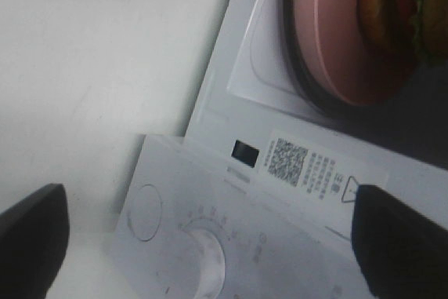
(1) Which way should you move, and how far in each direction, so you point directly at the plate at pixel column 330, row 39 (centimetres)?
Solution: Right: 10.0 cm, up: 1.2 cm.
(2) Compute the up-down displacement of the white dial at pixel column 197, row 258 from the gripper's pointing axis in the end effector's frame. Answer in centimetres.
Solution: Down: 6.8 cm.
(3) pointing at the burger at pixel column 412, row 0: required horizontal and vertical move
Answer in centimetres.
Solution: Right: 15.1 cm, up: 4.4 cm.
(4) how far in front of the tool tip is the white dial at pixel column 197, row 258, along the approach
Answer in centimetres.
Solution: 5.7 cm.
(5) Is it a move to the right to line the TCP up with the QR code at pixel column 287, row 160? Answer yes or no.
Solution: Yes.
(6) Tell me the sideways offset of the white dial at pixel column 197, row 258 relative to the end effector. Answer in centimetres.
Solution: Left: 0.6 cm.
